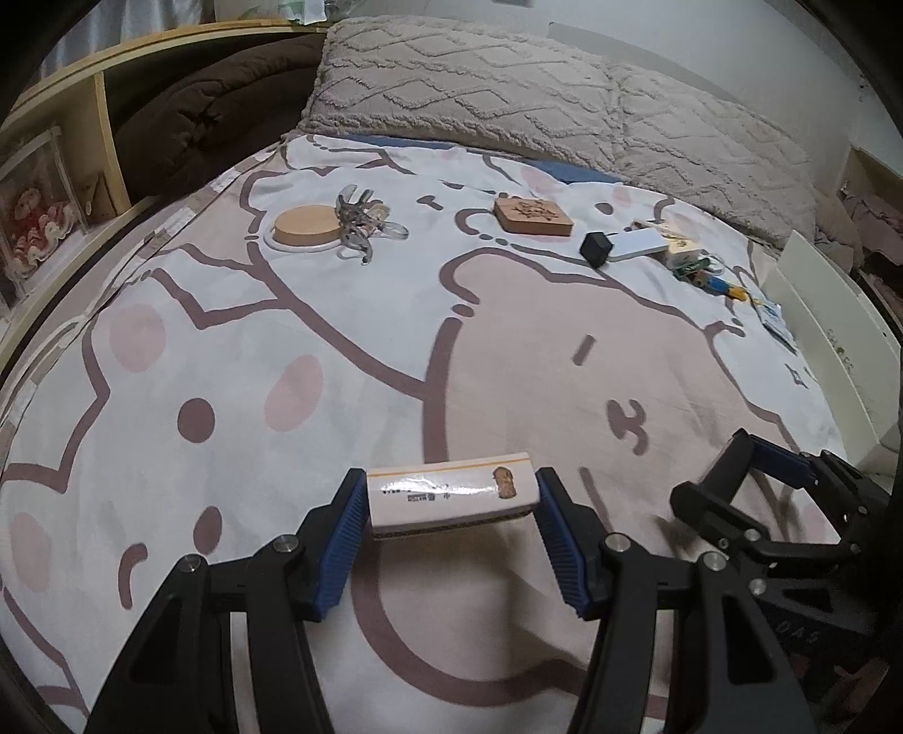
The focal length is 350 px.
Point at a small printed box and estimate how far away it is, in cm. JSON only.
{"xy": [451, 493], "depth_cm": 10.0}
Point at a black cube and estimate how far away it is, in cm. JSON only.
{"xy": [596, 247], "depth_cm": 28.1}
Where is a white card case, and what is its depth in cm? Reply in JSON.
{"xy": [640, 243], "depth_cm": 30.1}
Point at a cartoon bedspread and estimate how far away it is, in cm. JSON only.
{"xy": [225, 338], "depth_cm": 17.8}
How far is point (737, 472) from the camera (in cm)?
12.5
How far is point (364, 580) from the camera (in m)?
0.115
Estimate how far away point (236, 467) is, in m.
0.134
